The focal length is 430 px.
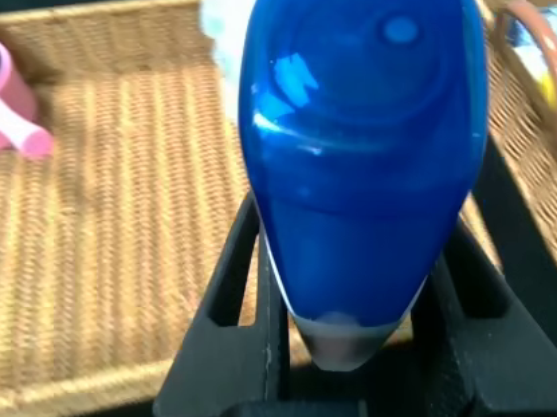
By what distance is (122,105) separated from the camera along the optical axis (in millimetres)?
390

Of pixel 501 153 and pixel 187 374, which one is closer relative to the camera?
pixel 187 374

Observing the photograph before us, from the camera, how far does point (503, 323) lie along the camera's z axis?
0.076 m

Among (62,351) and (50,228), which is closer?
(62,351)

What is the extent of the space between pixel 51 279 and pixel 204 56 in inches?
9.20

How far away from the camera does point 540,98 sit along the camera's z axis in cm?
31.3

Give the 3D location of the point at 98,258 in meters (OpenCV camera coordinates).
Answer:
(-0.131, 0.036, 0.325)

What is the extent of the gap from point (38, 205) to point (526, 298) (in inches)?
14.81

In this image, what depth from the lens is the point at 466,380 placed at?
6.9cm

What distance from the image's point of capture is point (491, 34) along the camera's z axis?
1.173 ft

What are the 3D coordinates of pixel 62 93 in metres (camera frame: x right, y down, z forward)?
(-0.192, -0.103, 0.395)

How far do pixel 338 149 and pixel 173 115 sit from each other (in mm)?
355

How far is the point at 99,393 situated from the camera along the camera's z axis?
10.12 inches

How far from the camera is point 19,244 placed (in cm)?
32.9

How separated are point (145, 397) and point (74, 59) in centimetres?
29.0

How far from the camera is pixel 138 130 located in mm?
379

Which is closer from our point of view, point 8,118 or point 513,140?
point 8,118

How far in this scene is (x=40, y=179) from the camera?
35.5cm

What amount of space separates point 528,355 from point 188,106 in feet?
1.188

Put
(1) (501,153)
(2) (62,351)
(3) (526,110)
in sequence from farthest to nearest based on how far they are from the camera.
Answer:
(1) (501,153)
(3) (526,110)
(2) (62,351)

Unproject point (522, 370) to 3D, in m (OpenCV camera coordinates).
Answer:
(0.040, 0.026, 0.068)

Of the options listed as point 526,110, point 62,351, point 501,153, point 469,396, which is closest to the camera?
point 469,396

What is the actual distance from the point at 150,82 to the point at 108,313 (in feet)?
0.695
